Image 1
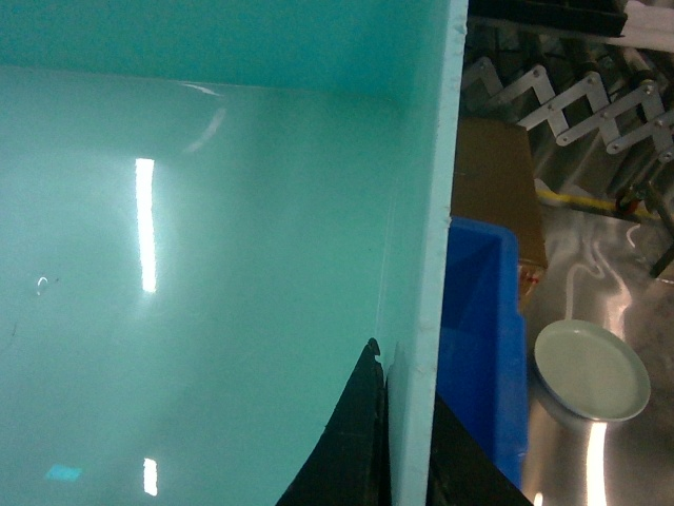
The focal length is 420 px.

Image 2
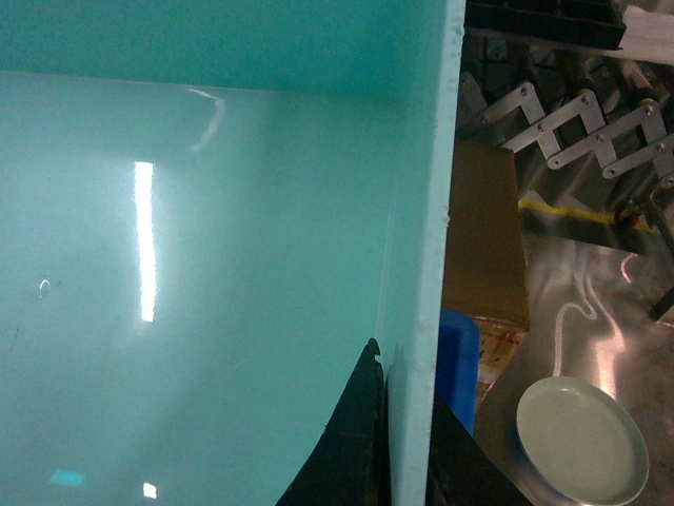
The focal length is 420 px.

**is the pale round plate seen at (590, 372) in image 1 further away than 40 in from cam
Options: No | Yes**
No

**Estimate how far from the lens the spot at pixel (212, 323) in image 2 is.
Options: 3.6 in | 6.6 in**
6.6 in

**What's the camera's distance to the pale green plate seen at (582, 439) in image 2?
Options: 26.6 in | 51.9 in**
26.6 in

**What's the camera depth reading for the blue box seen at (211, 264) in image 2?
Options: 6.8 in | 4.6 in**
6.8 in

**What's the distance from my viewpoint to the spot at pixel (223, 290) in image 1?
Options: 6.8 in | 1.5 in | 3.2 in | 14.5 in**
6.8 in

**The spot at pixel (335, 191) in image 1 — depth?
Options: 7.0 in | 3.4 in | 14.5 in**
7.0 in

